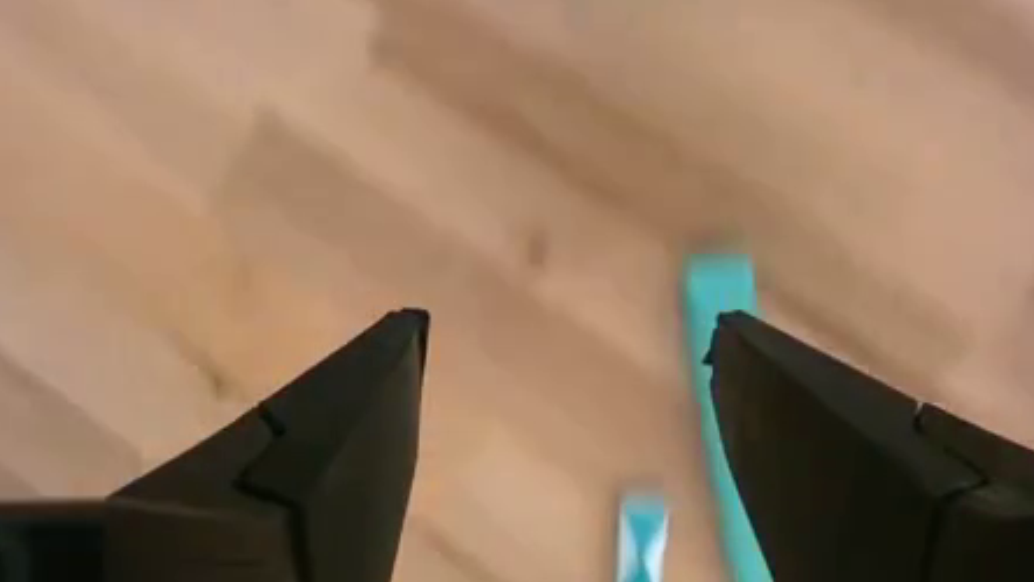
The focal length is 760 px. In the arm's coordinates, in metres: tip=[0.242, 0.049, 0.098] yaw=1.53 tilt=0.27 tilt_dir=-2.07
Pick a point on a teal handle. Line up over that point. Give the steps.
Teal handle: pixel (718, 273)
Spot straight below the gripper: (646, 201)
Gap right in the picture ≈ 0.021 m
Gap up in the picture ≈ -0.019 m
Picture right, in the arm's axes = (cos(yaw), sin(yaw)) = (cos(1.53), sin(1.53)) = (0.041, 0.999)
Picture up, in the arm's axes = (-sin(yaw), cos(yaw)) = (-0.999, 0.041)
Move = gap right × picture right + gap up × picture up = 0.021 × (0.041, 0.999) + (-0.019) × (-0.999, 0.041) = (0.020, 0.020) m
Target = tip + move = (0.242, 0.049) + (0.020, 0.020) = (0.262, 0.069) m
Distance to move = √(0.020² + 0.020²) = 0.028 m
Lined up already (within 0.02 m)? 0.028 ≥ 0.02, so no
